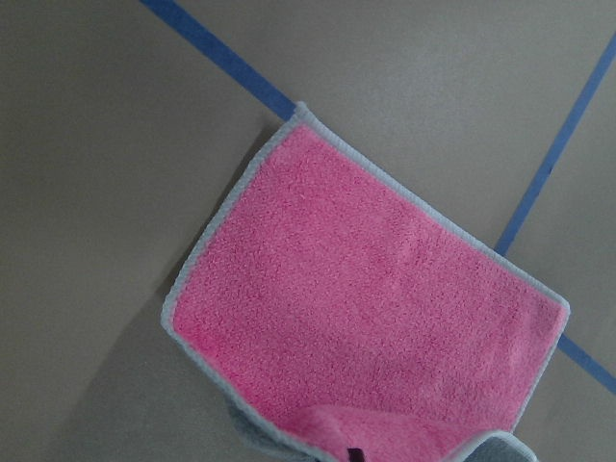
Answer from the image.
Operator: Who's closer to the camera, the surface at (470,57) or the surface at (281,216)?
Robot: The surface at (281,216)
Operator: I want to know how far the surface at (8,211) is from the camera. [cm]
Robot: 18.6 cm
Operator: Which one's further back, the surface at (575,134) or the surface at (67,417)?
Robot: The surface at (575,134)
